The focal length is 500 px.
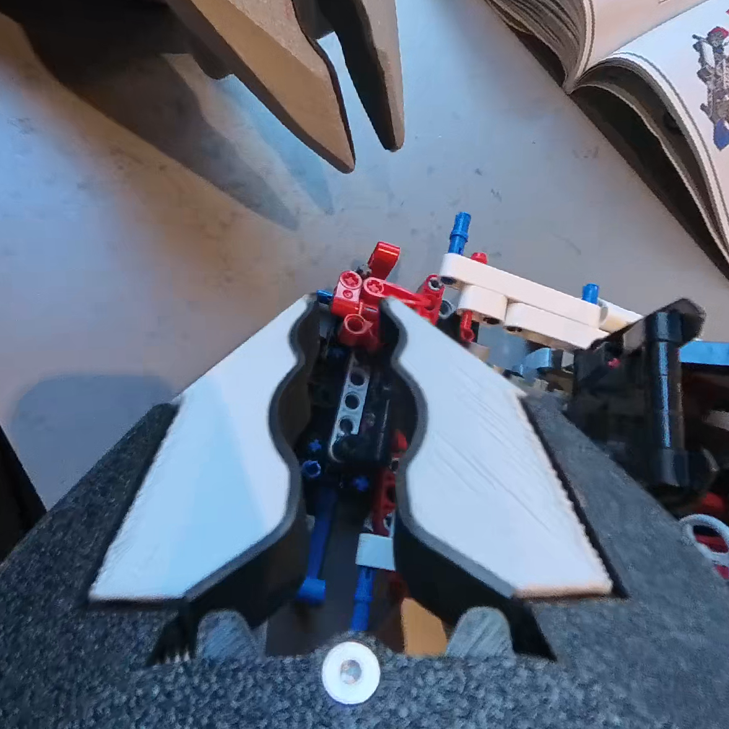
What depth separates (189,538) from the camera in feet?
0.228

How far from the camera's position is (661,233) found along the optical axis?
252 millimetres

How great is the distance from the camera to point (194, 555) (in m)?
0.067

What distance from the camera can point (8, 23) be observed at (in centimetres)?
18.7

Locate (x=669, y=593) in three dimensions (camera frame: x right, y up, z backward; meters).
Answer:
(0.038, -0.029, -0.065)

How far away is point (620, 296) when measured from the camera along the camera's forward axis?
0.760 feet

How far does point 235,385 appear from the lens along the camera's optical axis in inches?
3.89

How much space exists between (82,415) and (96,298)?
1.58 inches

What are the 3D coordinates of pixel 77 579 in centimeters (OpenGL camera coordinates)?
(-3.7, -2.8, -6.4)

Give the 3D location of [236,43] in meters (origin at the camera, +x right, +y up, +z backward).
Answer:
(-0.033, 0.081, -0.123)

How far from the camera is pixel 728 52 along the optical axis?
251mm

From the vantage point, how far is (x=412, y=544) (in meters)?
0.073

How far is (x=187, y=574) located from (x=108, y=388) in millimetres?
113

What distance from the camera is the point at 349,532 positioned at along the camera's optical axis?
6.54 inches
